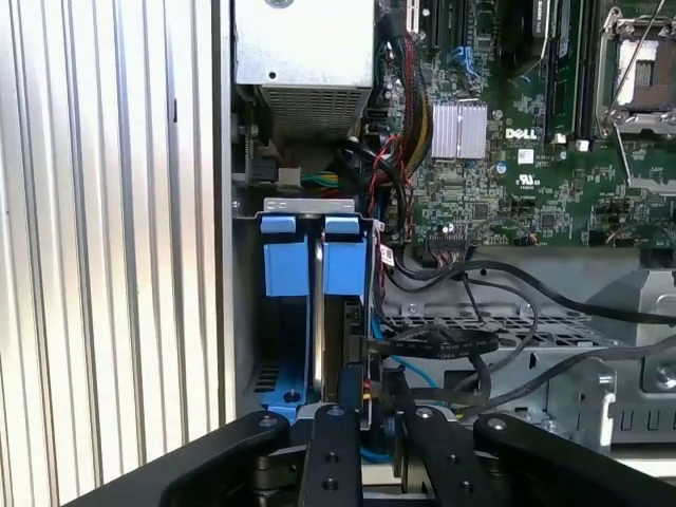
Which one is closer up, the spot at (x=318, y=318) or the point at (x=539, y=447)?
the point at (x=539, y=447)
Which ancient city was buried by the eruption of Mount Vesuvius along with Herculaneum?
Pompeii
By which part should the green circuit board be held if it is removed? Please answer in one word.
Edges
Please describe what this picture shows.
The picture shows the inside of an opened computer case with a green Dell circuit board, a metal box, blue plastic parts and several cables, beside a ridged metallic surface and with a black gripper at the bottom.
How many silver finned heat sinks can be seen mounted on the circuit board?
There is one silver finned heat sink on the circuit board.
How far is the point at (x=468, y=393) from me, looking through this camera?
27.0 centimeters
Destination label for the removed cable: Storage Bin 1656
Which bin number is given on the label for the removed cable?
The label gives bin number 1656.
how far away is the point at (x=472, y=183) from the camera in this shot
34.4 centimeters
